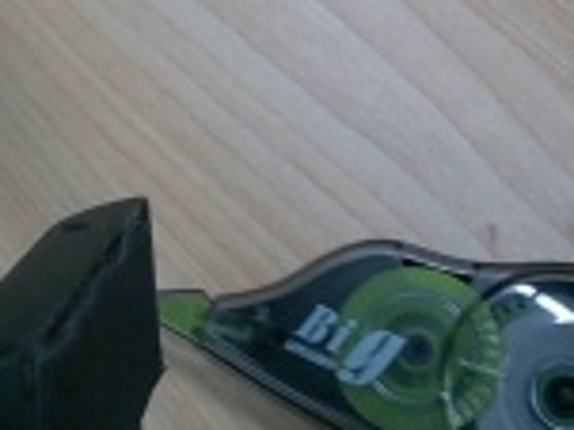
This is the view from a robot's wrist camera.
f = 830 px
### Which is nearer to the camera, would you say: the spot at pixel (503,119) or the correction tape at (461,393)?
That would be the correction tape at (461,393).

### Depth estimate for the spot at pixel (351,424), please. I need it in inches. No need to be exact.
Around 6 inches.

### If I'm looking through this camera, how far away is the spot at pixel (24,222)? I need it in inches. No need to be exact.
The camera is 7 inches from the spot at pixel (24,222).

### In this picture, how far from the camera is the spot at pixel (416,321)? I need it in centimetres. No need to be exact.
Estimated at 15 centimetres.

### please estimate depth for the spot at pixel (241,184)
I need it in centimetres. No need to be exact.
Its depth is about 17 centimetres.

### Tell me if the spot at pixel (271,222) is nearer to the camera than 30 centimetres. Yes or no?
yes

